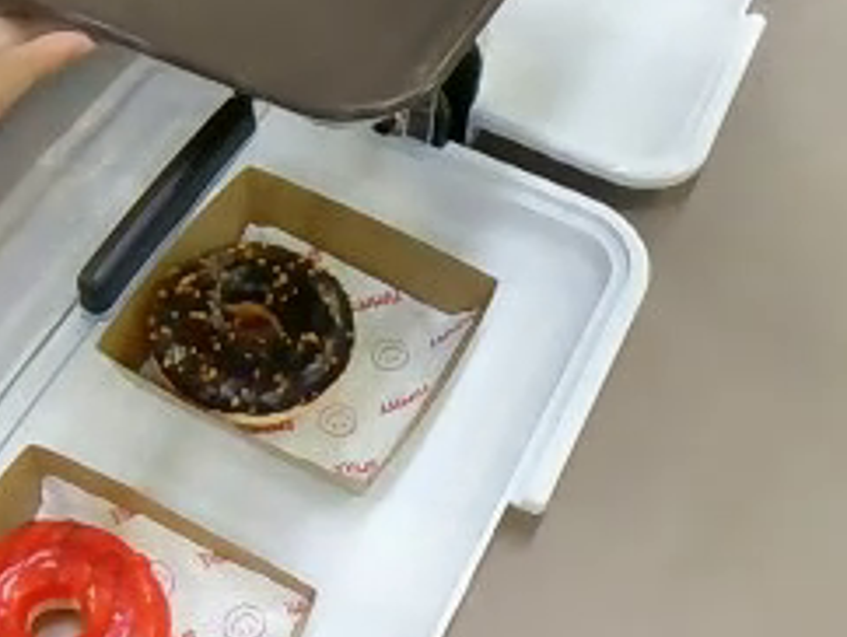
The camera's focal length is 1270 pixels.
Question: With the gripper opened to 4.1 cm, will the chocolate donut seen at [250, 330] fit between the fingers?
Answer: Nope.

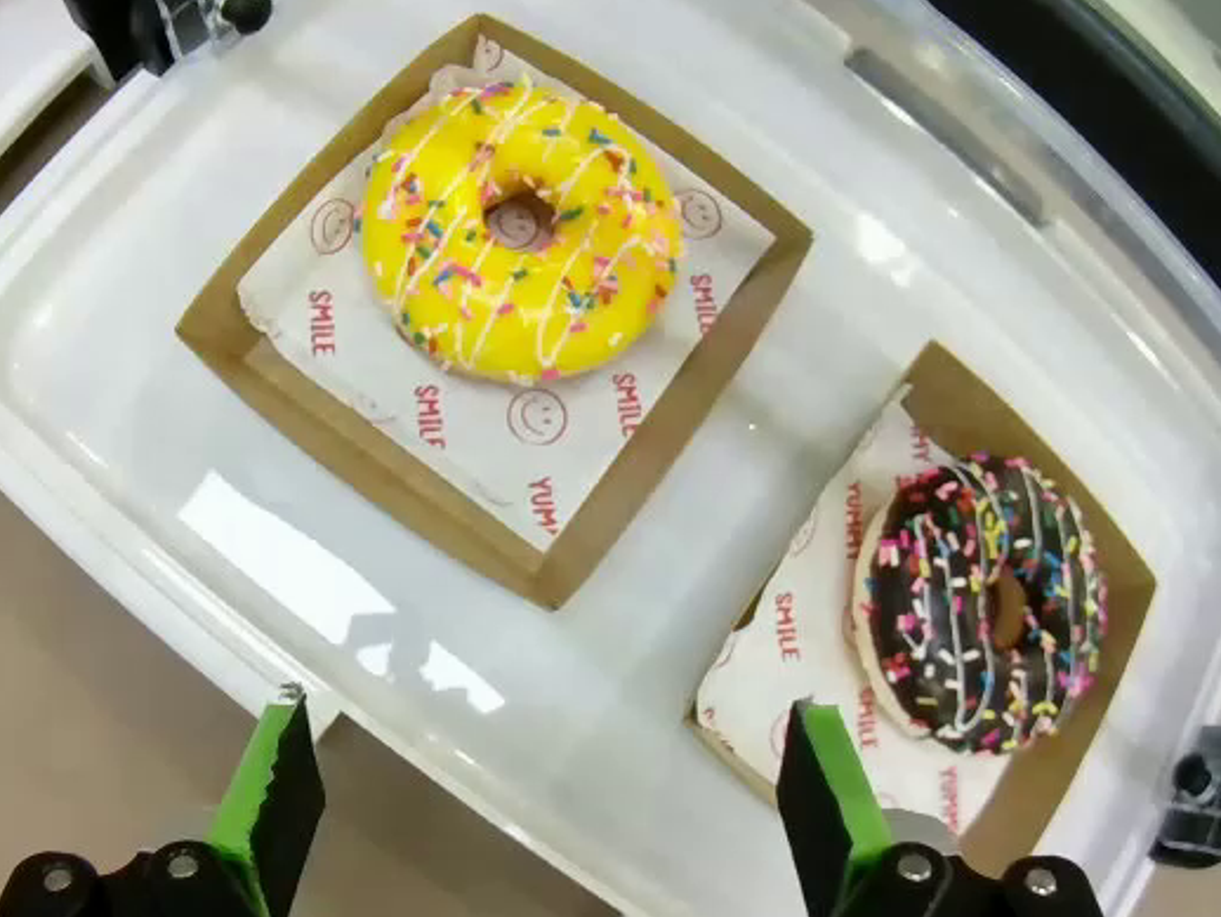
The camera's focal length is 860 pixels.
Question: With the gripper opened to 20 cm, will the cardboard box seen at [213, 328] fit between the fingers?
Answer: Yep.

